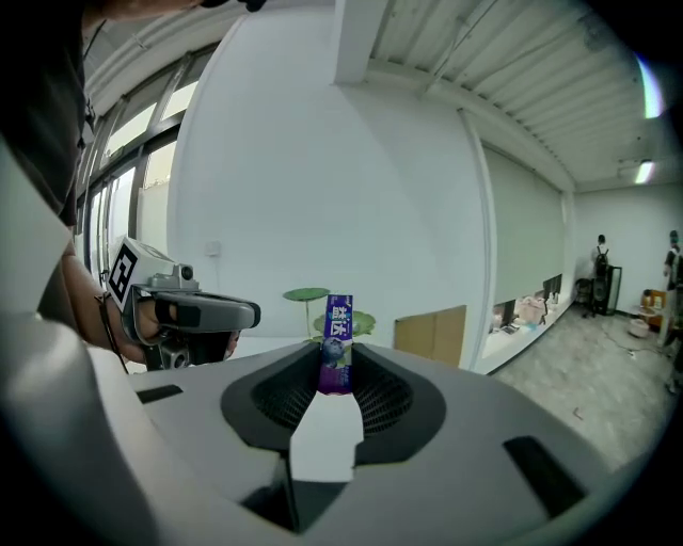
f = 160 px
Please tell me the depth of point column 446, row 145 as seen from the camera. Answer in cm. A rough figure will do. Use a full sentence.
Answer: Measured from the camera, point column 446, row 145 is 92 cm away.
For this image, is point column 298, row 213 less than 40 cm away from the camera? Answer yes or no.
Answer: no
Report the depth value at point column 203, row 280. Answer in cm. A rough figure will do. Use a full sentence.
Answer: The z-distance from the camera to point column 203, row 280 is 82 cm.
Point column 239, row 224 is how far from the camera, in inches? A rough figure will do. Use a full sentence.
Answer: Point column 239, row 224 lies at roughly 33 in from the camera.
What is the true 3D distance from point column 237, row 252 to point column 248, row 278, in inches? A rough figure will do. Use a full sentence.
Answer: The estimated distance from point column 248, row 278 to point column 237, row 252 is 7 in.
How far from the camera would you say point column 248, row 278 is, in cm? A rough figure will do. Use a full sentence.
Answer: The depth of point column 248, row 278 is 86 cm.
